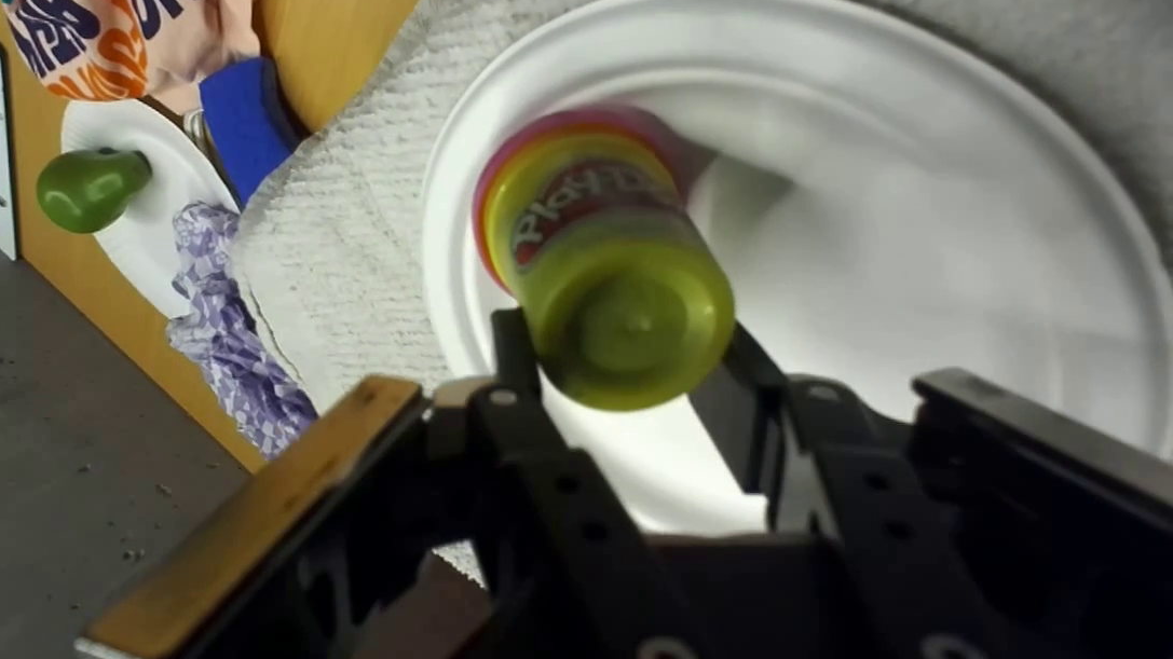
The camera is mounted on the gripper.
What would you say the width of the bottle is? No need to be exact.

about 3cm

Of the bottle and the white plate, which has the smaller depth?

the bottle

